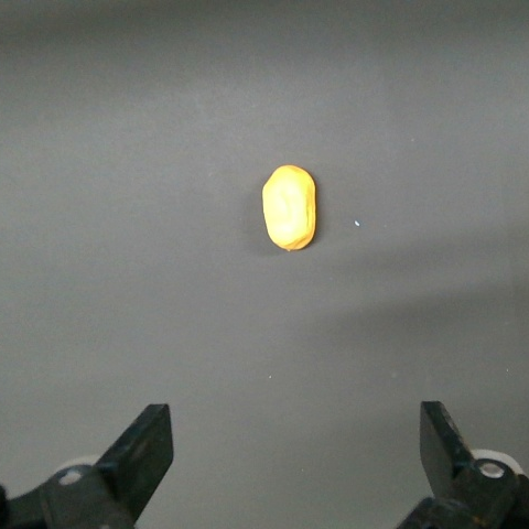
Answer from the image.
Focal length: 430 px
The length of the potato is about 9.4 cm.
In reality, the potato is 5.9 cm wide.
